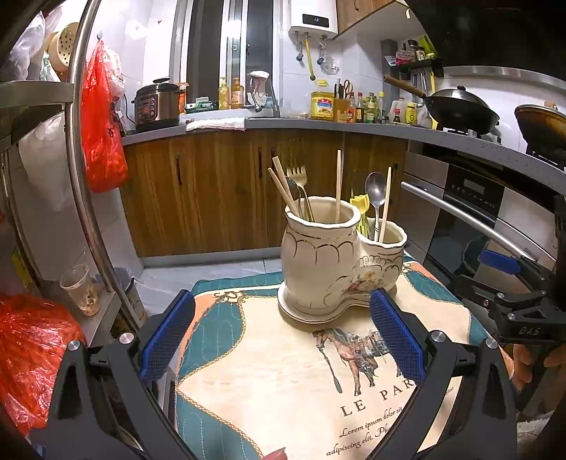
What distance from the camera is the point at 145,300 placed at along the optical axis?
0.95 metres

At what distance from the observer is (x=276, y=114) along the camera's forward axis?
4.269 ft

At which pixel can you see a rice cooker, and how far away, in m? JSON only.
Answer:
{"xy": [157, 103], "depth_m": 0.844}

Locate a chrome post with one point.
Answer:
[88,184]

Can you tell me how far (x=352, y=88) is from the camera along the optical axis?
3.908ft

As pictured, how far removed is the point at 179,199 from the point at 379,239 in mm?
996

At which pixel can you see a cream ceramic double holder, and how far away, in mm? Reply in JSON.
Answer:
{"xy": [328, 262], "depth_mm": 221}

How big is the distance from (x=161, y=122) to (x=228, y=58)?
890mm

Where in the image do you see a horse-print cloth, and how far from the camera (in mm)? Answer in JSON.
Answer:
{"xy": [283, 381], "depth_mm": 201}

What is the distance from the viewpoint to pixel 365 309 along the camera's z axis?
11.64 inches

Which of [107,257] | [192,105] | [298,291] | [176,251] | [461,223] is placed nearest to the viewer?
[298,291]

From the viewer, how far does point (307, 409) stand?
169 millimetres

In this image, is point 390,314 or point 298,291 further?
point 298,291

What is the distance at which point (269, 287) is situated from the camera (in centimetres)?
34.5

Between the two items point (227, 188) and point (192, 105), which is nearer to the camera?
point (227, 188)

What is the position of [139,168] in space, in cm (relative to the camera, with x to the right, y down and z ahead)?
(-71.0, -31.9, 90.0)

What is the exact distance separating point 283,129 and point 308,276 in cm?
91.8

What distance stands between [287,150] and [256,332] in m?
0.93

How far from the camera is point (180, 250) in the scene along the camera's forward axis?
1.16 meters

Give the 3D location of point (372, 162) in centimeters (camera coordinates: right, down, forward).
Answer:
(38.7, -29.1, 82.6)

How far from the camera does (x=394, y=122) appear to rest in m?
1.11
